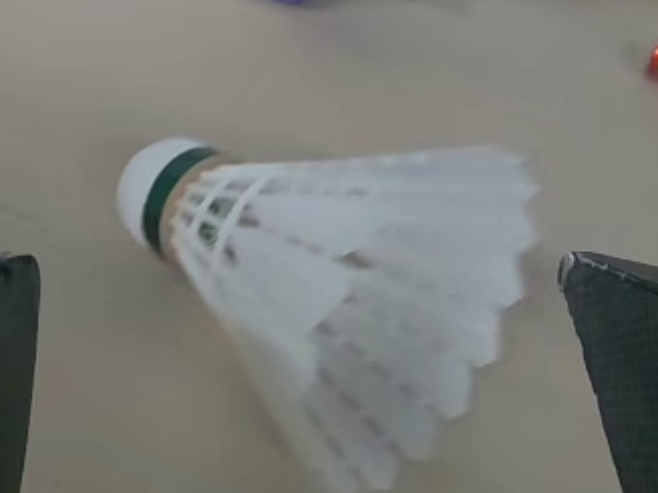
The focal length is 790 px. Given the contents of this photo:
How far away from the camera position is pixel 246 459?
13.1cm

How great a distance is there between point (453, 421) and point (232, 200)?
0.055 metres

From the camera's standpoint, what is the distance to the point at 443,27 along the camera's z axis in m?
0.246

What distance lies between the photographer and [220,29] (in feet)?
0.755

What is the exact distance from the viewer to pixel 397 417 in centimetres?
13.4

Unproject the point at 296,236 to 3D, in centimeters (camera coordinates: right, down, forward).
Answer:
(-0.6, -0.2, 13.2)

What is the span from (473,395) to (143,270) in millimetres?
69

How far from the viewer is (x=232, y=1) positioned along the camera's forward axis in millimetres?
242

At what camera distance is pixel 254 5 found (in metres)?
0.242

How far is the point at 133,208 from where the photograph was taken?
0.513 feet

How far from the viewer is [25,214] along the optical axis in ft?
0.542

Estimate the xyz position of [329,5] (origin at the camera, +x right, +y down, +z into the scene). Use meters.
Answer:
(0.000, -0.076, 0.247)

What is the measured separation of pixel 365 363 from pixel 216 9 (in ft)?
0.480

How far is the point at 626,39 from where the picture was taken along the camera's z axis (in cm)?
25.4

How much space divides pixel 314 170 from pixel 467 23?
0.128 meters

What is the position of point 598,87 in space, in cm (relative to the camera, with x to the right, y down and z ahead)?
(7.6, -4.6, 23.3)
